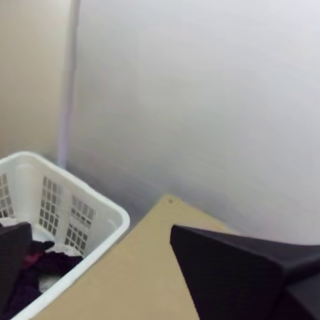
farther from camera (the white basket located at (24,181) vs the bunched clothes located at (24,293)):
the white basket
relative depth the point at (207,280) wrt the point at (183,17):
-42.2 cm
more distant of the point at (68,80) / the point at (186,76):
the point at (68,80)
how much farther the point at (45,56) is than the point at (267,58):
20.3 cm
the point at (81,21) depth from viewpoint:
60.0 cm
